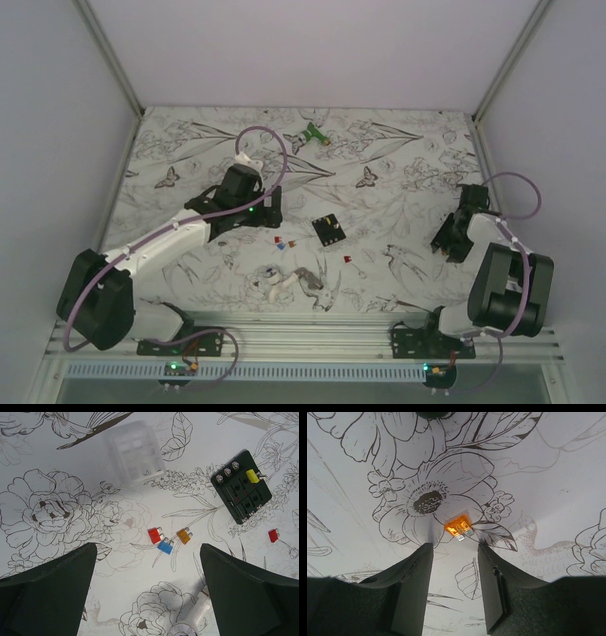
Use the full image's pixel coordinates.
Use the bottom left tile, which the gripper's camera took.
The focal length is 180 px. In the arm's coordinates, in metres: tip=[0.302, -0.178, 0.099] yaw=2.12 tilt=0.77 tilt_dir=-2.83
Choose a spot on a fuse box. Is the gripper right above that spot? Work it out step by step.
Fuse box: pixel (240, 487)
Going straight down, the gripper lands at: (128, 528)
Gap right in the picture: about 0.150 m
Gap up in the picture: about 0.055 m
Picture right, in the arm's axes = (cos(yaw), sin(yaw)) = (cos(2.12), sin(2.12)) = (-0.522, 0.853)
Picture up, in the arm's axes = (-sin(yaw), cos(yaw)) = (-0.853, -0.522)
Move = gap right * picture right + gap up * picture up = 0.150 * (-0.522, 0.853) + 0.055 * (-0.853, -0.522) = (-0.125, 0.099) m
Target = tip + move = (0.302, -0.178) + (-0.125, 0.099) = (0.177, -0.079) m
Distance to move = sqrt((-0.125)^2 + 0.099^2) = 0.159 m
Lined up (within 0.02 m)? 0.159 >= 0.02, so no
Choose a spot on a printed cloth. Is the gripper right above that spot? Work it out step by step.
Printed cloth: pixel (70, 472)
Going straight down, the gripper lands at: (128, 528)
Gap right in the picture: about -0.068 m
Gap up in the picture: about 0.069 m
Picture right, in the arm's axes = (cos(yaw), sin(yaw)) = (cos(2.12), sin(2.12)) = (-0.522, 0.853)
Picture up, in the arm's axes = (-sin(yaw), cos(yaw)) = (-0.853, -0.522)
Move = gap right * picture right + gap up * picture up = -0.068 * (-0.522, 0.853) + 0.069 * (-0.853, -0.522) = (-0.023, -0.094) m
Target = tip + move = (0.302, -0.178) + (-0.023, -0.094) = (0.279, -0.272) m
Distance to move = sqrt((-0.023)^2 + (-0.094)^2) = 0.097 m
Lined up (within 0.02 m)? 0.097 >= 0.02, so no
